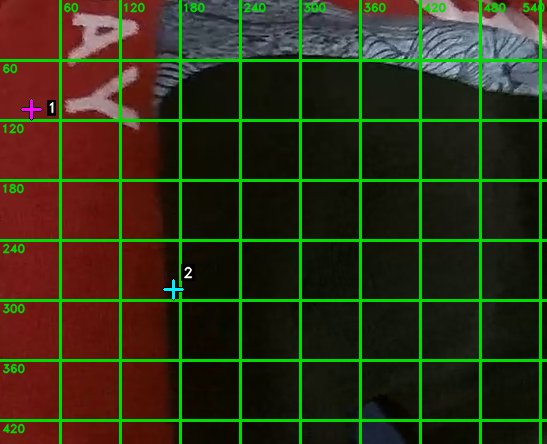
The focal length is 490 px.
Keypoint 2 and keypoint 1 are 4.8 inches apart.
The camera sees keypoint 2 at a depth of 5.8 inches.
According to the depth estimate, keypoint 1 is 8.0 inches from the camera.
